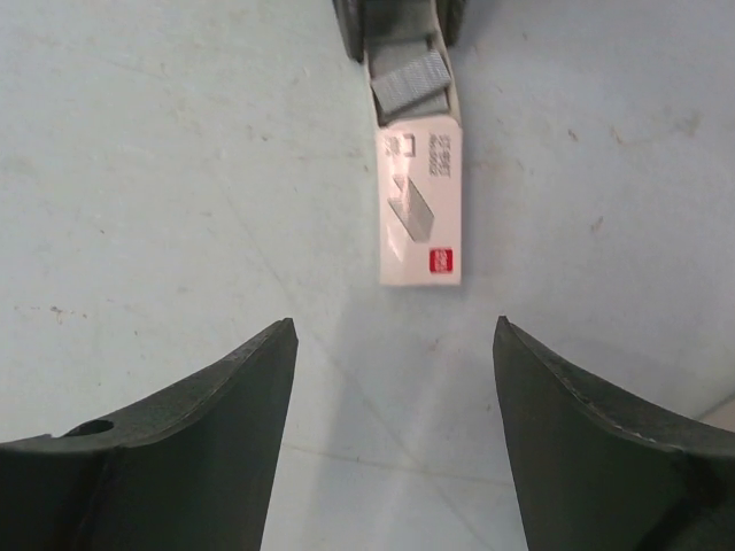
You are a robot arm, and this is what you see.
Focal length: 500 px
[request] Give me the depth of the spot at x=446, y=210.
[reply] 170 mm.
[request] The spot at x=168, y=253 is how far from the camera?
[reply] 184 mm.
[request] I want to know how far the spot at x=557, y=233 is from the camera.
[reply] 197 mm.
[request] Out of the spot at x=571, y=506 and the spot at x=169, y=280, which is closer in?
[reply] The spot at x=571, y=506.
